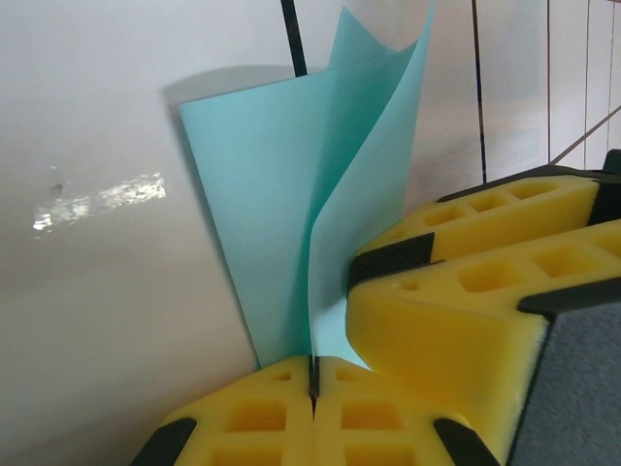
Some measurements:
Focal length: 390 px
[INFO] gripper tip distance to the turquoise paper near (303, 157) (inches): 2.1
